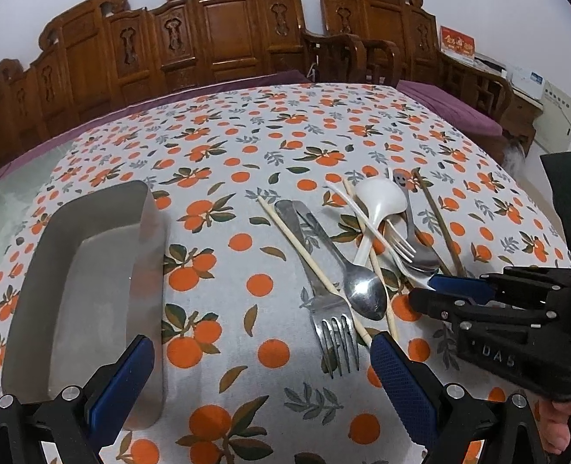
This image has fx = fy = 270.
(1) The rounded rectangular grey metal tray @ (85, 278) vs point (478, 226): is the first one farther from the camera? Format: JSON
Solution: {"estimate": false}
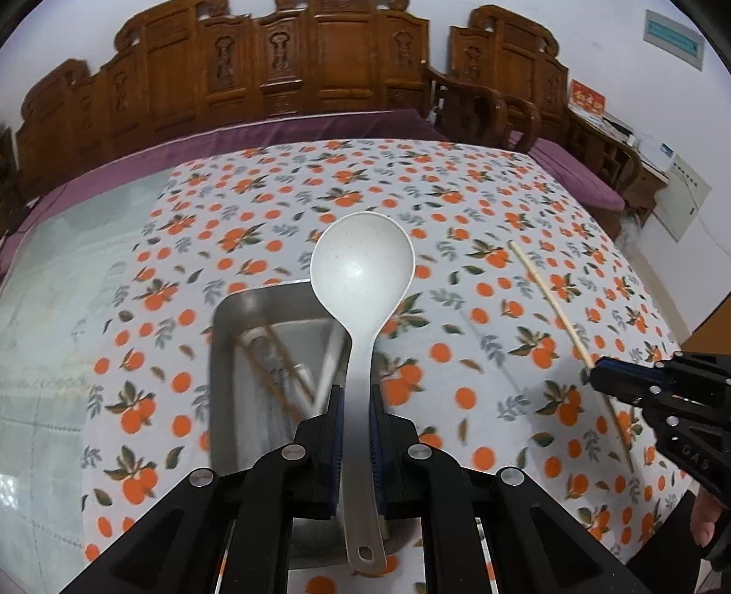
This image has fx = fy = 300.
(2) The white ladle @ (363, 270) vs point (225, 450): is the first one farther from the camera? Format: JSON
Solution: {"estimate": false}
